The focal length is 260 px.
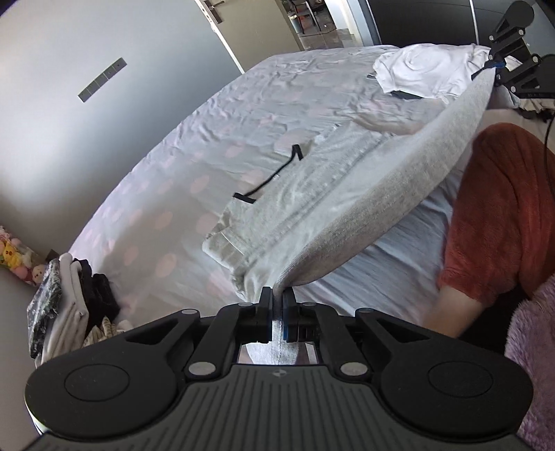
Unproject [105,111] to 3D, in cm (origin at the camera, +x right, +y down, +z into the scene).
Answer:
(-132.8, -92.6, 149.9)

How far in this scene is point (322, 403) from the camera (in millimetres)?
49

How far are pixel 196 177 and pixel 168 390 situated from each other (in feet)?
2.604

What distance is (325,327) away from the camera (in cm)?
8.5

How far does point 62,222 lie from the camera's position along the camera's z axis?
1.578 meters

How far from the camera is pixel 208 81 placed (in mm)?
1875

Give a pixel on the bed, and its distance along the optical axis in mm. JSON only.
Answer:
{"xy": [194, 146], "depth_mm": 942}

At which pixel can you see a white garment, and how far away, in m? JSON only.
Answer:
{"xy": [426, 74], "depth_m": 0.540}

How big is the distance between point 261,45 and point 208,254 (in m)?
2.220

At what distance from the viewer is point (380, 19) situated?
142.5 centimetres

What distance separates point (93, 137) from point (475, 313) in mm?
2262

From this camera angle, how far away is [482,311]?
0.236 m

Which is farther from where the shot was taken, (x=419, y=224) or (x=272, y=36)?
(x=272, y=36)

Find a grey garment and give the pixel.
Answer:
(350,211)

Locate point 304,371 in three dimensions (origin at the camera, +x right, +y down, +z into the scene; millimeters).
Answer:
(7, 37, 61)

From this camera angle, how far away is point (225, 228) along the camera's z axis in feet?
1.881

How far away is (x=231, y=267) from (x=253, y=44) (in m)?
2.225

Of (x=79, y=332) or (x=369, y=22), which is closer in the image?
(x=79, y=332)

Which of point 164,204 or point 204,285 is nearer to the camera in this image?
point 204,285

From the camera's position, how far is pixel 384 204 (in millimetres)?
149
